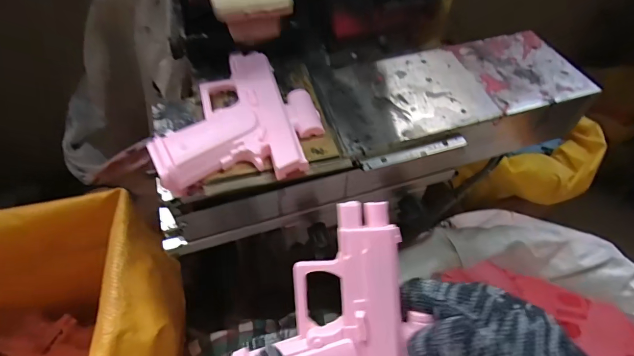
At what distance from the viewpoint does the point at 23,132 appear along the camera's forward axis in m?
1.082

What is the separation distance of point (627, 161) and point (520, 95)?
1.350 meters

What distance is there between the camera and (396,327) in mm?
225

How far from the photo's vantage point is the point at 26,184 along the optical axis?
3.771 feet

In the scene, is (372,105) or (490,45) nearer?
(372,105)

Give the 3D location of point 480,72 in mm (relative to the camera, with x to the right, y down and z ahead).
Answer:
(165, -106, 378)

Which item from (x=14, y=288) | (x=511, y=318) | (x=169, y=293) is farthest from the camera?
(x=14, y=288)

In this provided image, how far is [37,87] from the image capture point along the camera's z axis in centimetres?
107.5

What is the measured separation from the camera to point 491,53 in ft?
1.302

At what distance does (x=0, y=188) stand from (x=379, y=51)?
120.6cm

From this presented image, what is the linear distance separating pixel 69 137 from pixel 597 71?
1651 millimetres

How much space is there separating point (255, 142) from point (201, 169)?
43 mm

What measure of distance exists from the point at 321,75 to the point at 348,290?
0.221 m

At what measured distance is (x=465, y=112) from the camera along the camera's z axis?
345mm

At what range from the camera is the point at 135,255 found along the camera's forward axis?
427 mm

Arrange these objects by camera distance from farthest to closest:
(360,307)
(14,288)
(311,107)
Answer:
(14,288)
(311,107)
(360,307)

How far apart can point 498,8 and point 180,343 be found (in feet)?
3.903

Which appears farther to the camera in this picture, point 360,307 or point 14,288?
point 14,288

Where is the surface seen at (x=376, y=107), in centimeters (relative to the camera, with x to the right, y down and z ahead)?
(5.5, -6.4, 34.4)

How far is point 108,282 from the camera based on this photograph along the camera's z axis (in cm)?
40.3

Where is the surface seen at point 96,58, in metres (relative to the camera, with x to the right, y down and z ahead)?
(-0.408, -0.221, 0.693)

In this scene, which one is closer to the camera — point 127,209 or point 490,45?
point 490,45

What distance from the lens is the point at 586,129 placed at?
0.748 meters
